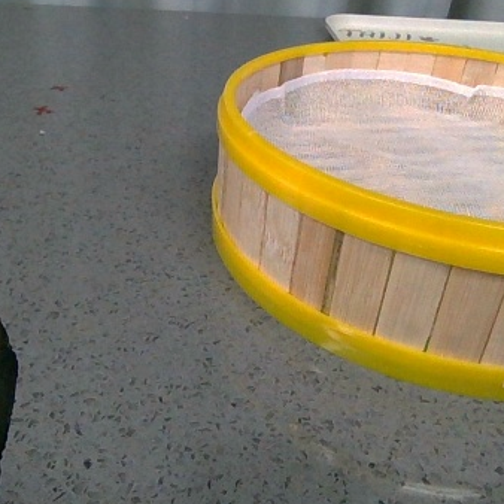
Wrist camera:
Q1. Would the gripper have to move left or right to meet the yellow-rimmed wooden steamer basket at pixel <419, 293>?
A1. right

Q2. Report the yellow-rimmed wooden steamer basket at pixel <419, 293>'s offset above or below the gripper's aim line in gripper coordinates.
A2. 4.6 centimeters down

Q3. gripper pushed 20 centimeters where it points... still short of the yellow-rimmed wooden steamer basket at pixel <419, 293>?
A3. no

